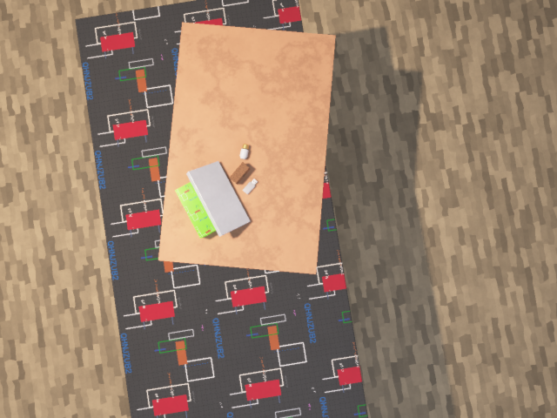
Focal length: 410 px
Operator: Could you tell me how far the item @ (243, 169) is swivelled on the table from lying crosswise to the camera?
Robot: about 50 deg
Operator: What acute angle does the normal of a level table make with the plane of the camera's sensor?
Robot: about 87 deg
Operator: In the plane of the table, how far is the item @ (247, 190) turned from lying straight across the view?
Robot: about 48 deg
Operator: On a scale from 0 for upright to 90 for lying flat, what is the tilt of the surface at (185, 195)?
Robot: about 90 deg
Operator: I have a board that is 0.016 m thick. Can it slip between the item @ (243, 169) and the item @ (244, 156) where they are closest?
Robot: no
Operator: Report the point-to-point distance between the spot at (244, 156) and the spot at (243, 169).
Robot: about 0.037 m
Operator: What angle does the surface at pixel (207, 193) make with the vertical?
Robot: about 55 deg
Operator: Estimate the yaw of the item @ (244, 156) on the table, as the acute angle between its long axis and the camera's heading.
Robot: about 12 deg
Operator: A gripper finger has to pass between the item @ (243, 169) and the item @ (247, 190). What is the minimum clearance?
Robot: about 0.020 m
